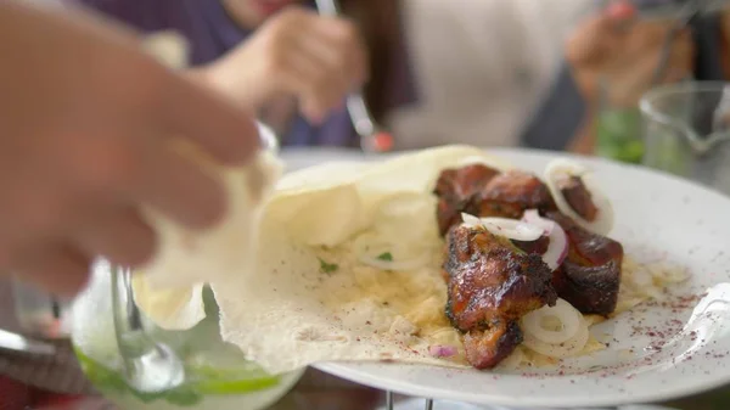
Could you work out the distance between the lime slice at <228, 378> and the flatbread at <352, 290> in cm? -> ~9.5 cm
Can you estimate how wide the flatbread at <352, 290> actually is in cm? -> ~16.5 cm
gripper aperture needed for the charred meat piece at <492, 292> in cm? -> ~5.0 cm
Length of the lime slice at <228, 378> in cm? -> ~4.4 cm
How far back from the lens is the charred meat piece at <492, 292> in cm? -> ~55.4 cm
